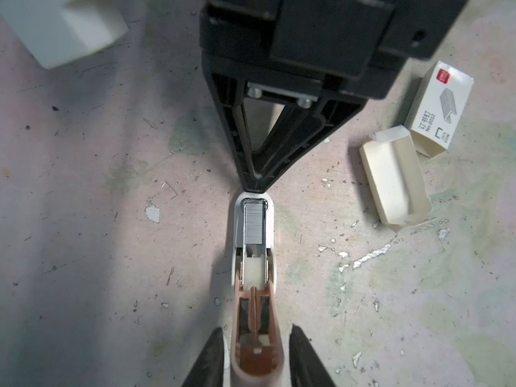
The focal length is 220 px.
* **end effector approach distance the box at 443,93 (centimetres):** 10.8
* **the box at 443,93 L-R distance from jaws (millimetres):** 135 right
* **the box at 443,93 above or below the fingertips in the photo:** above
